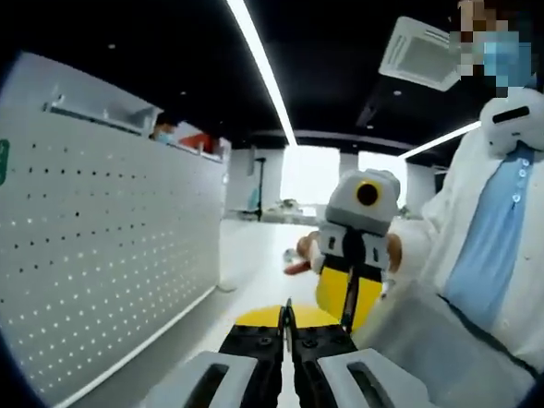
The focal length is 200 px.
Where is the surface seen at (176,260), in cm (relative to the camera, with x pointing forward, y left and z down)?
(36.8, 20.2, 11.7)

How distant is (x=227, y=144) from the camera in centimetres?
532.2

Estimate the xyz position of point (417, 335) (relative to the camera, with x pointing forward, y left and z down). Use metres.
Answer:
(0.178, -0.211, 0.192)

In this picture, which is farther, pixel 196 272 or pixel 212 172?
pixel 212 172

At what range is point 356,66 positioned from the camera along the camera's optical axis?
207.8 cm

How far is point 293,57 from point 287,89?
0.884 m

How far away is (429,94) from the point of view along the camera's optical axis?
199.7 centimetres

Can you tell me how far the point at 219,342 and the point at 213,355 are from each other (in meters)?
0.339

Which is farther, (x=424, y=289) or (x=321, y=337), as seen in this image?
(x=424, y=289)

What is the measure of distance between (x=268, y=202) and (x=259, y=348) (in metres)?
5.698

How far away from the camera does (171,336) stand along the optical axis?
289 mm

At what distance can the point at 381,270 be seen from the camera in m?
0.144

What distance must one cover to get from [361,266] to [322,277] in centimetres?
4.1

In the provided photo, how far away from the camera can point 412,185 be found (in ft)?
15.466

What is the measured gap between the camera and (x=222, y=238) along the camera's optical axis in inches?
46.25

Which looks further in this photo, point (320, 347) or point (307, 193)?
point (307, 193)

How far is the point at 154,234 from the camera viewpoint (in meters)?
0.304

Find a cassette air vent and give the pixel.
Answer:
[425, 54]
